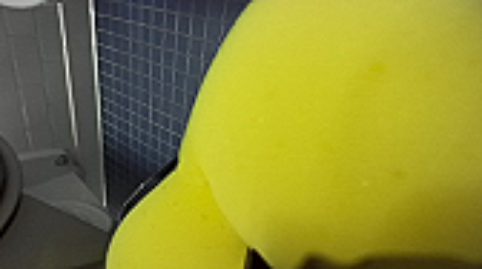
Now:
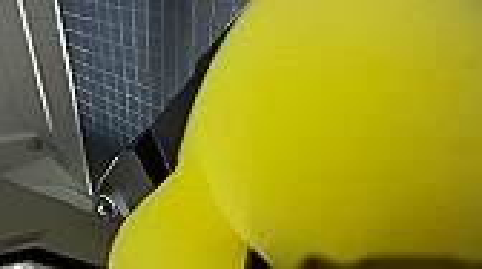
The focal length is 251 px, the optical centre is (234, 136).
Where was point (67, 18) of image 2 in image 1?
[102, 49]
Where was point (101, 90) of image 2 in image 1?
[127, 114]
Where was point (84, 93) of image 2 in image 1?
[110, 115]
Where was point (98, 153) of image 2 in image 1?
[116, 170]
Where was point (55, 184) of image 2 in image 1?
[77, 199]
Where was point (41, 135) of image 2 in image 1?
[67, 153]
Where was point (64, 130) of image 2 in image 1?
[87, 147]
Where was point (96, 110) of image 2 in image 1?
[120, 132]
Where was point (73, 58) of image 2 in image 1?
[102, 84]
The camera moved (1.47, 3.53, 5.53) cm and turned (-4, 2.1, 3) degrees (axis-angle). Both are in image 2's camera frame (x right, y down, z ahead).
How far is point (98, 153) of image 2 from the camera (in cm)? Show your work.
Same point in image 1: (116, 170)
Lens distortion: small
With the camera's turn undone = (116, 170) rotated by (4, -2.1, -3) degrees = (107, 159)
Shift in x = 107 − 98 = 9 px, too small to triangulate
Estimated depth ≈ 107.4 cm
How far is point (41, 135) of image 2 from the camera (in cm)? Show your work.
Same point in image 1: (67, 153)
Lens distortion: small
With the camera's turn undone = (67, 153) rotated by (4, -2.1, -3) degrees = (55, 145)
Shift in x = 55 − 41 = 14 px
Pixels from centre = 55 − 234 = -179 px
Depth = (focal length × move right − pixels from centre × move ahead) ÷ shift = (251 × 1.47 − (-179) × 5.53) ÷ 14 = (368.97 − (-989.87)) ÷ 14 = 1358.84 ÷ 14 = 97.1 cm
